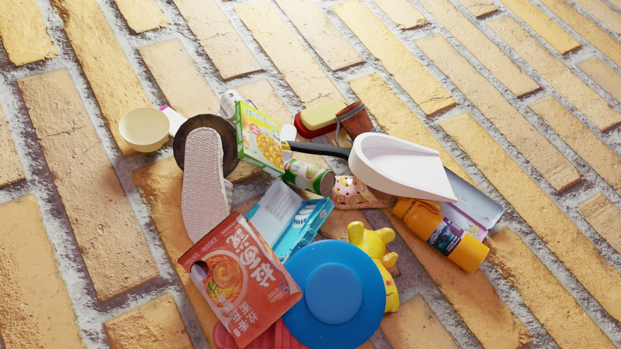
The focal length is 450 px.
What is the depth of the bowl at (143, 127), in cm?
109.9
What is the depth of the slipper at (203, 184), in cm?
101.5
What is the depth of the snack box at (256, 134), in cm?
107.5
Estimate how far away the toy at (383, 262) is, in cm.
98.3
